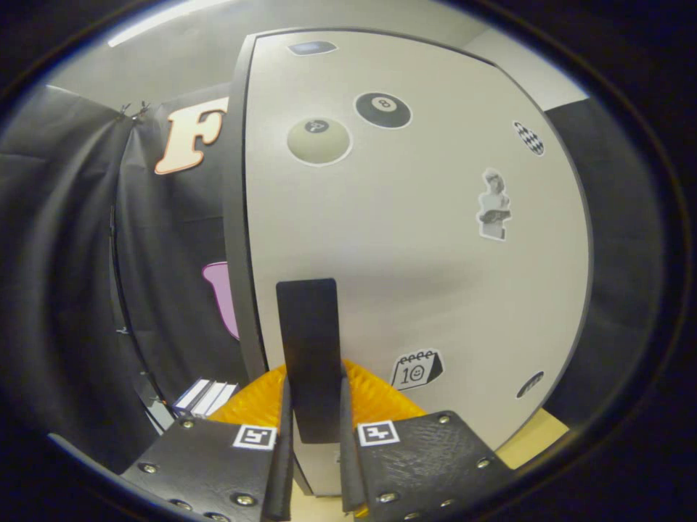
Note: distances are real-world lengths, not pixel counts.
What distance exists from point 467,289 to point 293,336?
0.12 metres

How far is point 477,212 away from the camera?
15.7 cm

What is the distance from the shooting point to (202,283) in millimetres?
638

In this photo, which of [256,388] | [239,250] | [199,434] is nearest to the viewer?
[199,434]

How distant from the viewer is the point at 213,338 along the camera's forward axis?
64.7 cm

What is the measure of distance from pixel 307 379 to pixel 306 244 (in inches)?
3.52

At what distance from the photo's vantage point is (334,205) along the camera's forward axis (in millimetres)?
140

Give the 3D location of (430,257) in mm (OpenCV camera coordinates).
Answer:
(54, -3, 151)

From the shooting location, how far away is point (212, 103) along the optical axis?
1.853 ft

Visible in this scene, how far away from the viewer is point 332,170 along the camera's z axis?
0.14 meters

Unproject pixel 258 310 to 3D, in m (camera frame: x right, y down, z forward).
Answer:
(-0.055, 0.035, 0.135)

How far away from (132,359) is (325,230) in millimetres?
994

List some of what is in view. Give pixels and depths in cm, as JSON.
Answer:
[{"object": "cabinet door", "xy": [420, 239], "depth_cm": 15.0}, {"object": "stickers", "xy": [385, 110], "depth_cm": 14.4}, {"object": "dark upright handle", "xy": [308, 354], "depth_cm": 11.5}]

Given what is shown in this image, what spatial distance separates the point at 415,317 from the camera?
15.1 cm

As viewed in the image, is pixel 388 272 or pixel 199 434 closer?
pixel 199 434

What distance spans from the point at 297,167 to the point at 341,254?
6.9 cm

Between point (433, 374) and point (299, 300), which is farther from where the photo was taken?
point (433, 374)

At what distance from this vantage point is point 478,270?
0.16 metres
